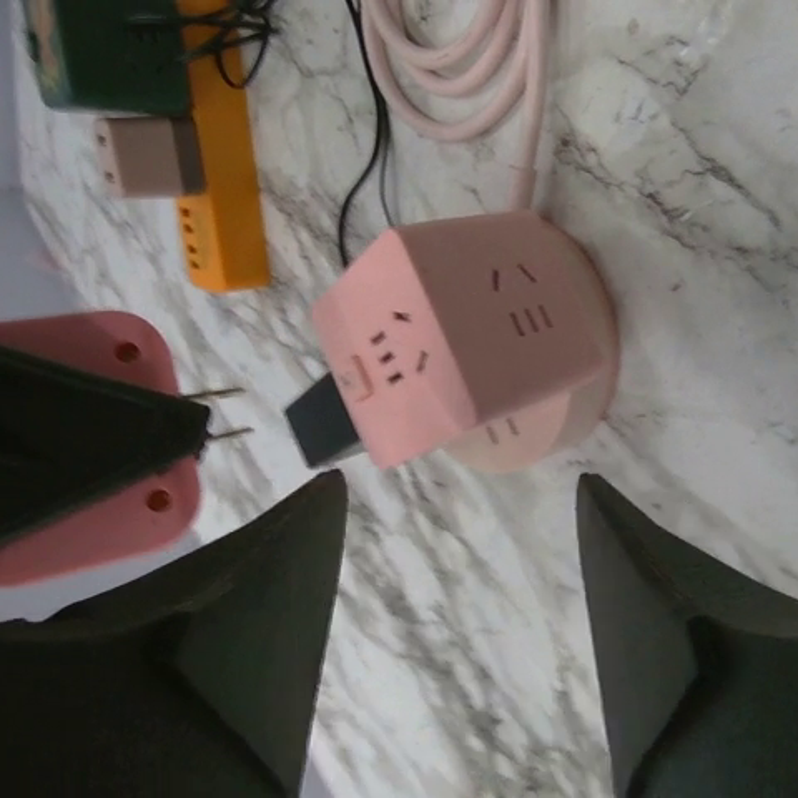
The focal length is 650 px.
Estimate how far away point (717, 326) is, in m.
0.210
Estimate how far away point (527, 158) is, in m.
0.228
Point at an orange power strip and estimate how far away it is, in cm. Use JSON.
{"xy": [221, 220], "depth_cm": 37.4}
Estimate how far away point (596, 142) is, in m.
0.221
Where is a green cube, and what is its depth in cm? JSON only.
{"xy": [98, 62], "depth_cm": 30.7}
